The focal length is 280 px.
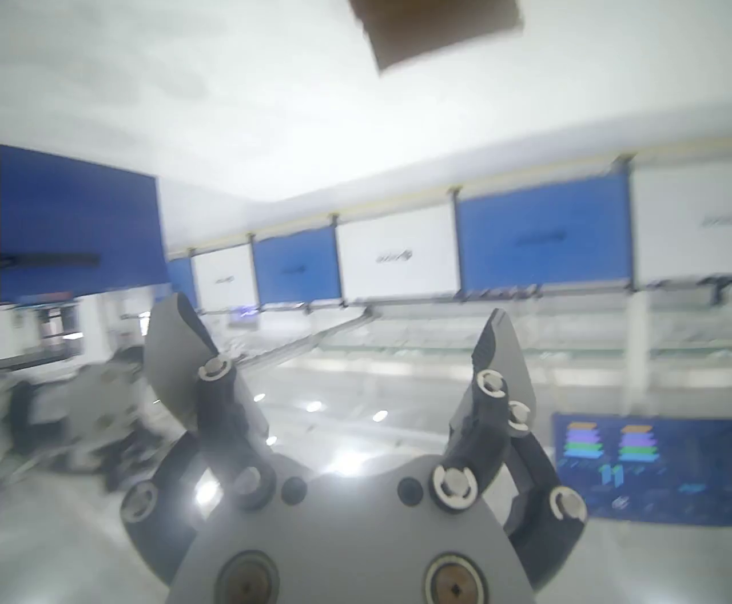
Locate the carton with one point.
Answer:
(440,23)

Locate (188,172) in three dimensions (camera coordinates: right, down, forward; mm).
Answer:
(-295, -229, 471)

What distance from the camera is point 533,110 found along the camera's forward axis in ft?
1.225

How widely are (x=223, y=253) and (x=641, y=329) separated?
5502 millimetres

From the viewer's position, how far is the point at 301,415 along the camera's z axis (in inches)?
203.01

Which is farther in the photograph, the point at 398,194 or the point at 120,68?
the point at 398,194

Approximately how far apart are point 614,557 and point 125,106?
408.6 cm

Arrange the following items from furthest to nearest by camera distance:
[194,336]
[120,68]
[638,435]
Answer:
1. [638,435]
2. [120,68]
3. [194,336]

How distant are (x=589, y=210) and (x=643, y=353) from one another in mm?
1870

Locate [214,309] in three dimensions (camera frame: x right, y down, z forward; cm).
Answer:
(-229.7, 12.5, 444.3)

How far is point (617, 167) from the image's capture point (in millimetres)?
2338

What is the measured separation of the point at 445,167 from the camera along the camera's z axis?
2256 mm

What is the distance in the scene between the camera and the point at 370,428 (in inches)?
177.45

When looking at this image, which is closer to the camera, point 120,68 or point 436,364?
point 120,68

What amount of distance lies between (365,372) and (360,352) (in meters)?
0.365

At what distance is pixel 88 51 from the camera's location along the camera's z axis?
0.658 feet

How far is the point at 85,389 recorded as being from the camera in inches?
7.93

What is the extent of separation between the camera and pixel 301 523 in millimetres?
54
